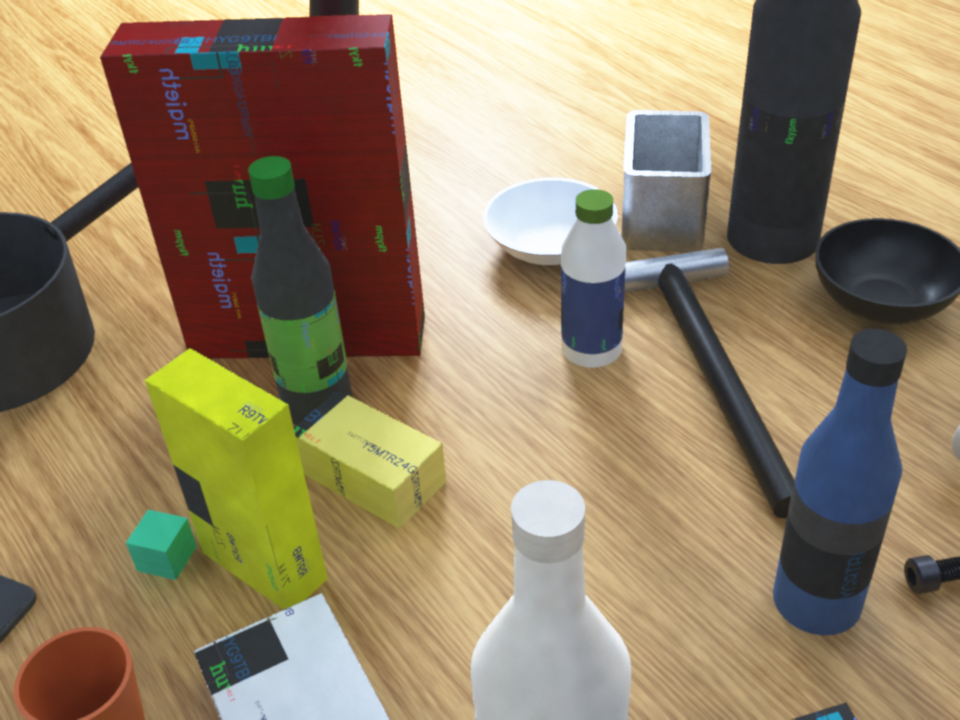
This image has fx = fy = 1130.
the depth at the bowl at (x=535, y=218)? approximately 112.5 centimetres
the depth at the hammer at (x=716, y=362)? approximately 92.6 centimetres
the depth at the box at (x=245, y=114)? approximately 83.5 centimetres
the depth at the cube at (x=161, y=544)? approximately 80.2 centimetres
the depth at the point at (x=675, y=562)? approximately 80.7 centimetres
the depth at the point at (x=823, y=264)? approximately 101.6 centimetres
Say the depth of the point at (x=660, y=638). approximately 76.0 centimetres
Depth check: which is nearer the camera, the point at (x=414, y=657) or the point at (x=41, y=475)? the point at (x=414, y=657)
